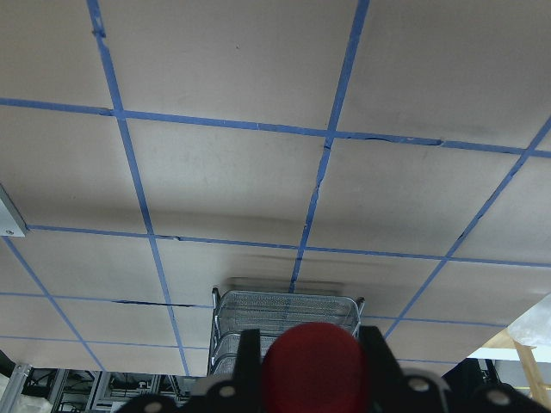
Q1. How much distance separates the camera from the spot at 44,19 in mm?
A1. 366 mm

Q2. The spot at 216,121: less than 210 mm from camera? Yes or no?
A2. No

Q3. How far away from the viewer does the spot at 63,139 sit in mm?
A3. 478 mm

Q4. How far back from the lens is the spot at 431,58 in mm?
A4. 387 mm

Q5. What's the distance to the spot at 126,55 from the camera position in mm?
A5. 393 mm

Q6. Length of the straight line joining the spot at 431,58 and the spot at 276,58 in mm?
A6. 150 mm

